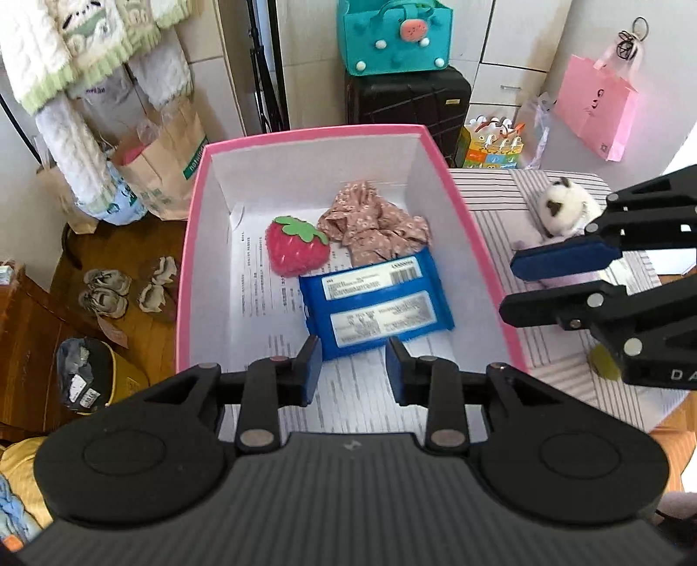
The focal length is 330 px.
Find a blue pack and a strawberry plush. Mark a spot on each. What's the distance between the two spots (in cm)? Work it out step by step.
Blue pack: pixel (359, 307), depth: about 29.1 cm
Strawberry plush: pixel (299, 248), depth: about 29.6 cm
Difference in the image plane: about 7.7 cm
Depth difference = 29.6 - 29.1 = 0.5 cm
Distance = sqrt(difference in the image plane^2 + depth difference^2) = sqrt(7.7^2 + 0.5^2) = 7.7 cm
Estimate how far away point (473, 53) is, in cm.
89.7
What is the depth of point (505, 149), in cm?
114.7
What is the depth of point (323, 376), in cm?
26.9
